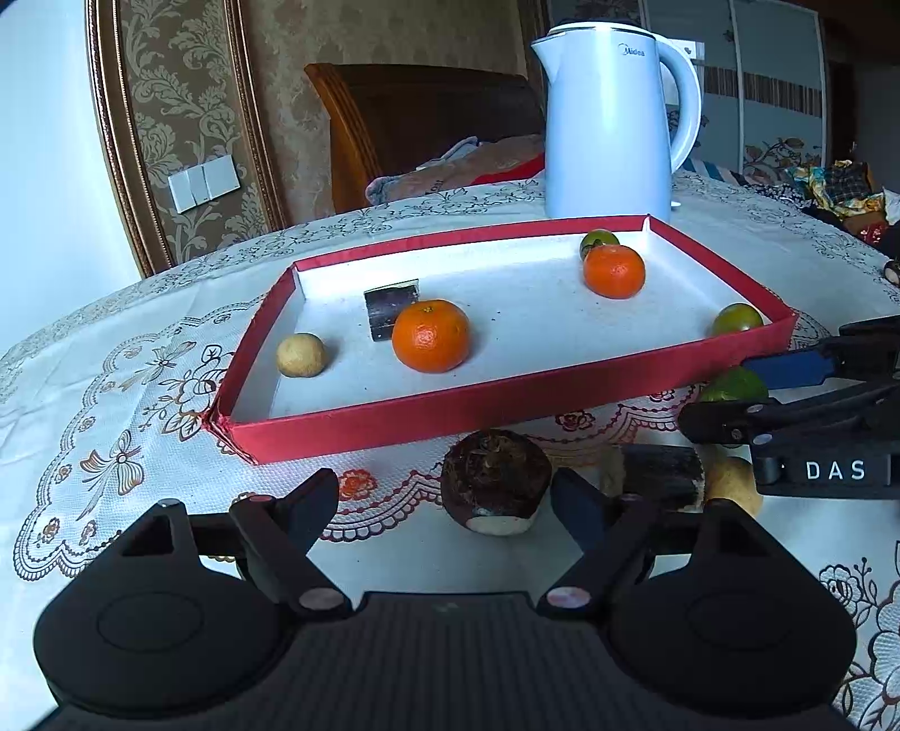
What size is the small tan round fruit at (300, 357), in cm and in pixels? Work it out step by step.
Actual span ≈ 2.5 cm
Edges: (300, 333), (300, 377)
Span in pixels = 377 − 333 = 44 px
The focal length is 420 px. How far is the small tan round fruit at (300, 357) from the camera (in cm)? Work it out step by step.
Depth = focal length × actual span / span in pixels = 420 × 2.5 / 44 = 23.9 cm
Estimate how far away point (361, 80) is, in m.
1.048
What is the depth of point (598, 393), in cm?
18.8
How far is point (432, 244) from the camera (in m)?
0.325
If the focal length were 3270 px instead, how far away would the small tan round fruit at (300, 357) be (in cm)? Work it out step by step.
Depth = focal length × actual span / span in pixels = 3270 × 2.5 / 44 = 185.8 cm
